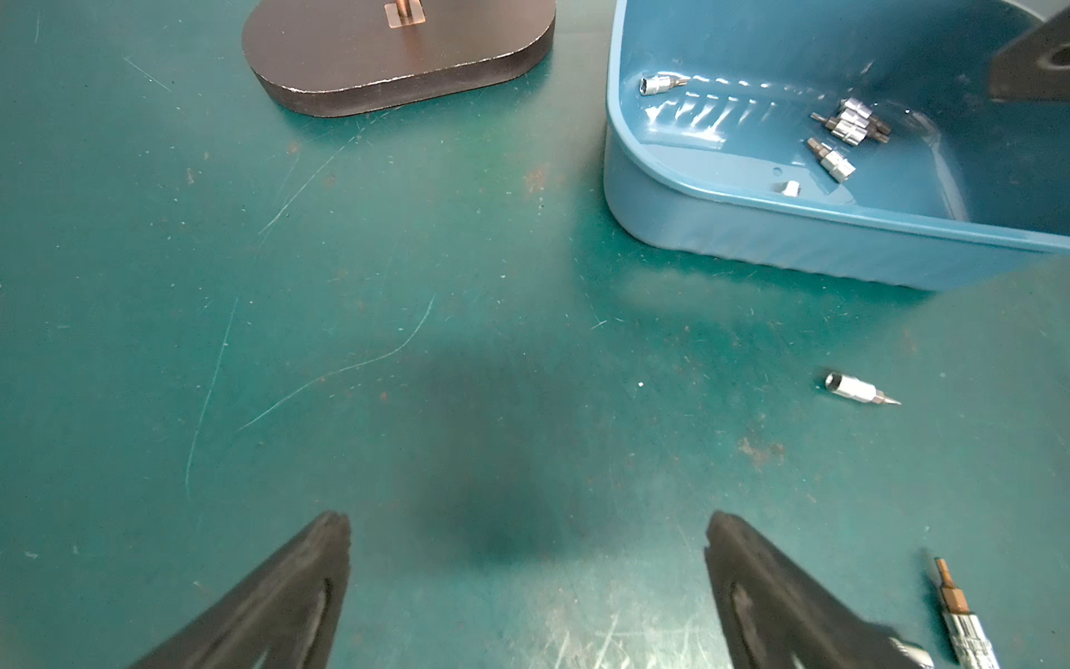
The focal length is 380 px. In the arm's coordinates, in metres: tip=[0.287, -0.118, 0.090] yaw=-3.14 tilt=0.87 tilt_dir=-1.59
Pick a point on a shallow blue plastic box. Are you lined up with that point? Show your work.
Shallow blue plastic box: pixel (945, 231)
Spot straight below the gripper: (525, 519)
Error right in the image: about 0.170 m
Error up in the image: about 0.102 m
Image right, in the arm's axes = (cos(yaw), sin(yaw)) = (cos(-3.14), sin(-3.14)) = (-1.000, -0.002)
Image up, in the arm's axes = (-sin(yaw), cos(yaw)) = (0.002, -1.000)
Move = error right * image right + error up * image up = 0.170 * (-1.000, -0.002) + 0.102 * (0.002, -1.000) = (-0.170, -0.102) m
Target = tip + move = (0.287, -0.118) + (-0.170, -0.102) = (0.117, -0.220) m
Length of the move = sqrt((-0.170)^2 + (-0.102)^2) = 0.198 m
Lined up (within 0.02 m)? 0.198 >= 0.02, so no
